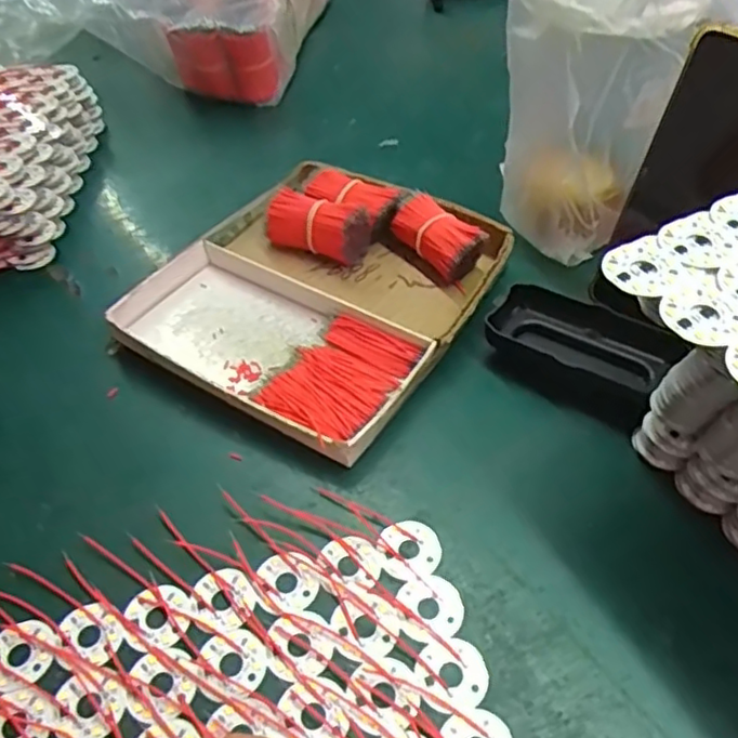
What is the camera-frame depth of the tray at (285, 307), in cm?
44.4
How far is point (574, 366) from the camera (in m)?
0.40
